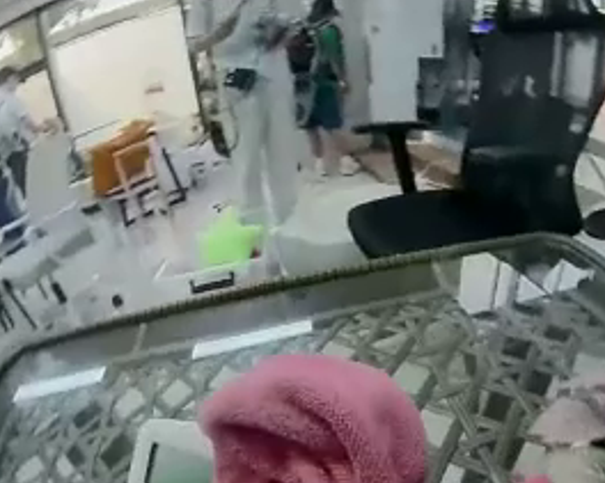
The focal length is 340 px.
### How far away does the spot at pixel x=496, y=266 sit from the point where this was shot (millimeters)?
294 millimeters

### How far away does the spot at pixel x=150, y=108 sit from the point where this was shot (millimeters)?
3833 millimeters

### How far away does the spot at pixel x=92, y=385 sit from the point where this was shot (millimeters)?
257 millimeters

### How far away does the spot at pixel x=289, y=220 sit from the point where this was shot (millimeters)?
1758 millimeters

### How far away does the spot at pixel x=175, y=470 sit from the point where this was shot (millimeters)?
123 millimeters

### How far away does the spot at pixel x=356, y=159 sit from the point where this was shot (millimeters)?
3458 millimeters

